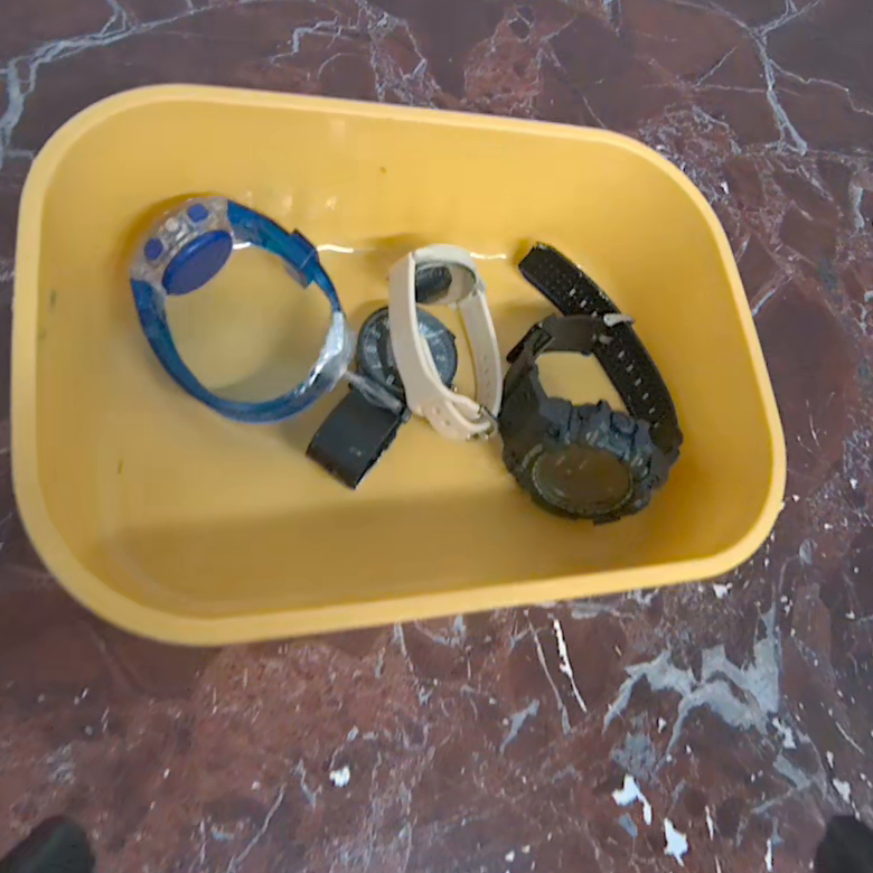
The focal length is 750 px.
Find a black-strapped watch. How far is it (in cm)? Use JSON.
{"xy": [589, 458], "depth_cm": 26.9}
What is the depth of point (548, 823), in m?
0.267
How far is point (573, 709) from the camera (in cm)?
28.3
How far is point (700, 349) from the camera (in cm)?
30.6
